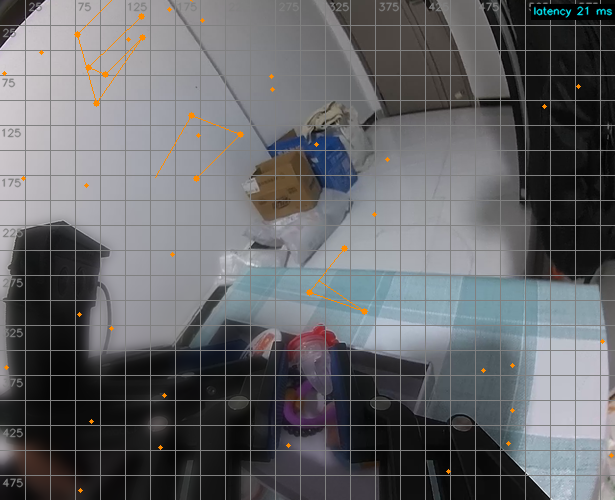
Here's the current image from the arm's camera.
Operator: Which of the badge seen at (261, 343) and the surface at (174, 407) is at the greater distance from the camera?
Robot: The badge seen at (261, 343).
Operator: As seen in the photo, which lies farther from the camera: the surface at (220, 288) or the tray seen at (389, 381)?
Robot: The surface at (220, 288).
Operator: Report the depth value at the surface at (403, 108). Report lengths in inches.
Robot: ~79.8 in.
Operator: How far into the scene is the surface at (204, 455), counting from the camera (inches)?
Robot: ~1.9 in.
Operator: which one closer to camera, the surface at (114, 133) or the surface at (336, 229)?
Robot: The surface at (114, 133).
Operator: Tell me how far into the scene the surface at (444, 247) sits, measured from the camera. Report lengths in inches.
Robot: ~31.4 in.
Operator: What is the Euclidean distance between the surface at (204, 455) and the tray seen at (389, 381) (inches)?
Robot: ~5.2 in.
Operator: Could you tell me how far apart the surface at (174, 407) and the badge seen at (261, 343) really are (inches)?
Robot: ~3.0 in.
